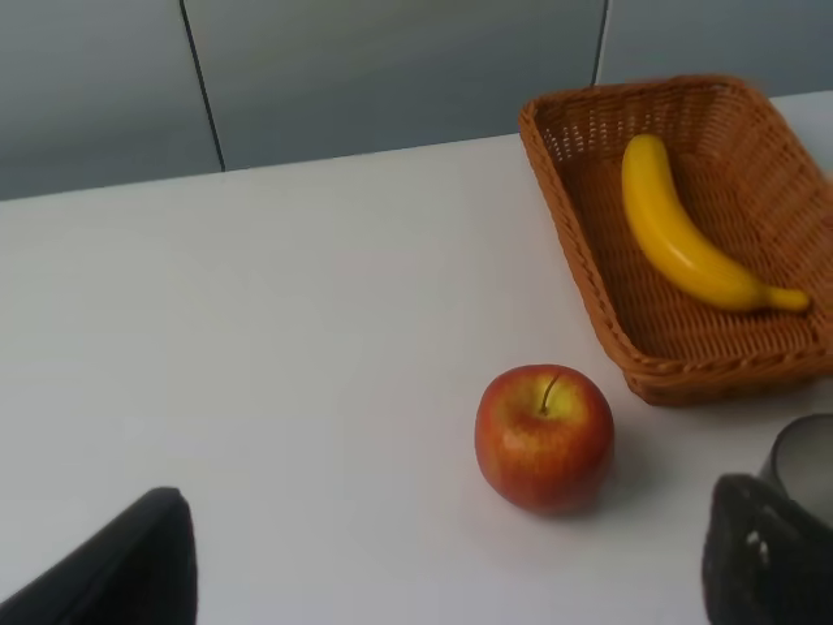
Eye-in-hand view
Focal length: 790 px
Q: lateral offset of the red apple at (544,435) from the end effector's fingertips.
0.062 meters to the right
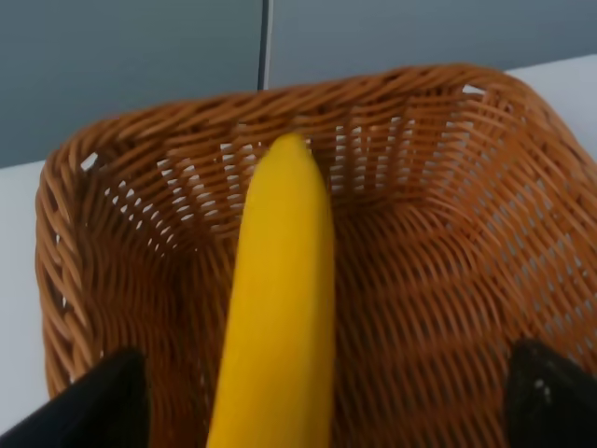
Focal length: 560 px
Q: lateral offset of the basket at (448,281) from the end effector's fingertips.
0.056 meters to the right
